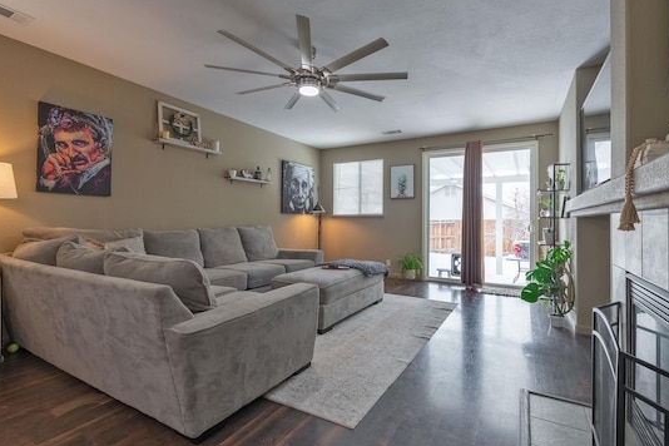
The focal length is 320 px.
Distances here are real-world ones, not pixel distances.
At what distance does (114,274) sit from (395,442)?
5.52ft

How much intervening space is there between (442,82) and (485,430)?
3177 mm

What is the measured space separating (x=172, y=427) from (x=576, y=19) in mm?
3649

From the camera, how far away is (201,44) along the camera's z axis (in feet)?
9.07

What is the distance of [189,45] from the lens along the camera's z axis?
2.79m

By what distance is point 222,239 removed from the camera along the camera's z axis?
418cm

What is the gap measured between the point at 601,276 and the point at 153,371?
3619 mm

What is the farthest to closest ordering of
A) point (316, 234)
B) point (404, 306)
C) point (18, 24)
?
point (316, 234) > point (404, 306) > point (18, 24)

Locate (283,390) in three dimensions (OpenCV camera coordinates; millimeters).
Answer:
(-313, 1038, 1961)

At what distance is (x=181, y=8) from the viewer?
2.30 metres

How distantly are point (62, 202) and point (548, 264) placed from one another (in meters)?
4.70

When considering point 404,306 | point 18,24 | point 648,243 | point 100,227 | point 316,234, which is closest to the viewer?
point 648,243

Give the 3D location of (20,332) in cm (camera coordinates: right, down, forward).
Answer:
(-234, 82, 238)

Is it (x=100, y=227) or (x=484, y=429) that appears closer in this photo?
(x=484, y=429)

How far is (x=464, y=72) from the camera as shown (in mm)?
3249

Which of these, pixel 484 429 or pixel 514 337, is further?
pixel 514 337

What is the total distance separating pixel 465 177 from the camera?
5.23 m

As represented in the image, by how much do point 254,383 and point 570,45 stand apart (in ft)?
11.6

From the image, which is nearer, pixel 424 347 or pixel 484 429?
pixel 484 429

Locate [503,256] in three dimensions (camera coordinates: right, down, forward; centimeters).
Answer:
(282, 57, 539)

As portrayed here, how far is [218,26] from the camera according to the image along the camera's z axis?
2.52 metres

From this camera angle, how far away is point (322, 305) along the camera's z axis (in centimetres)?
300

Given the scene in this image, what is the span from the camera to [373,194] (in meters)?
6.25
